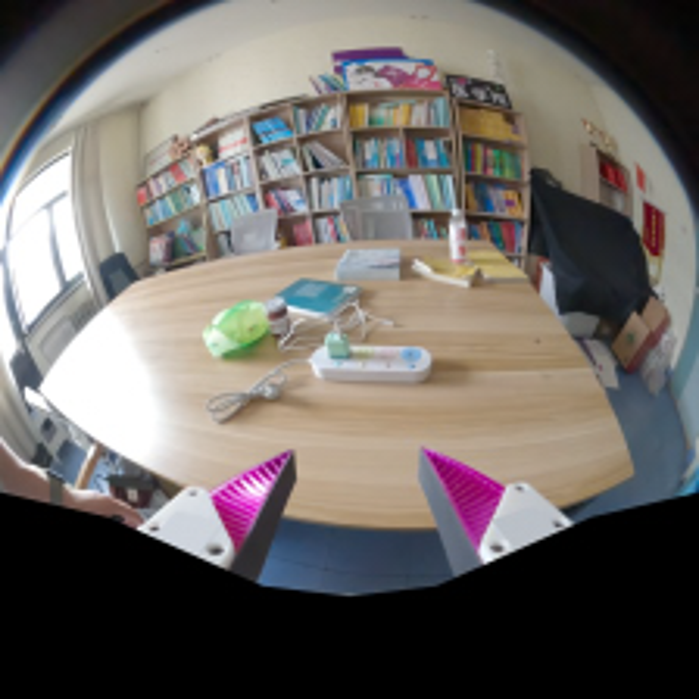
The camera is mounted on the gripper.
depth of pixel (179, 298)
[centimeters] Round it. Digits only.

104

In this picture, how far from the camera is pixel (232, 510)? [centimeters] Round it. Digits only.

9

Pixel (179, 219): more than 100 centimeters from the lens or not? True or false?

true

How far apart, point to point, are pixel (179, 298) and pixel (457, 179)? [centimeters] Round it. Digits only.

205

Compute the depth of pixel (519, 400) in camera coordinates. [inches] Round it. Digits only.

17

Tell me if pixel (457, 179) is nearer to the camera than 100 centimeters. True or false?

false

